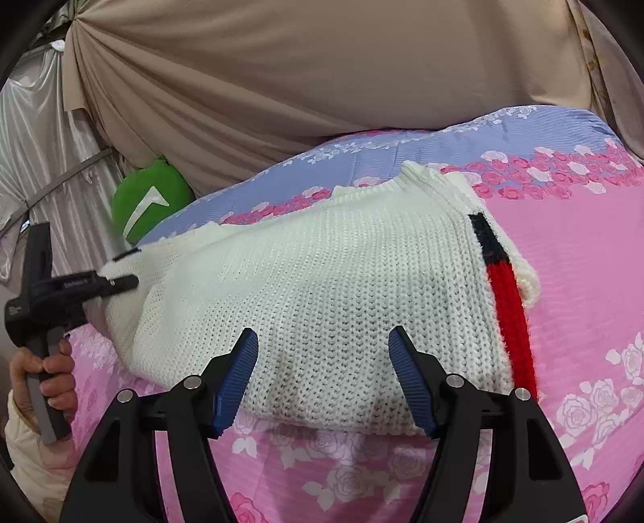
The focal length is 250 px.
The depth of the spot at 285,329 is 15.9 cm.
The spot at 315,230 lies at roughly 22.9 cm from the camera.
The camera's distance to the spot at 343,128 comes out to 49.8 cm.
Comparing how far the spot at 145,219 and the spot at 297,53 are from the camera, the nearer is the spot at 297,53.
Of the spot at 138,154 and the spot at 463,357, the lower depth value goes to the spot at 463,357.
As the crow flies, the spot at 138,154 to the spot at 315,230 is 90.5 cm.
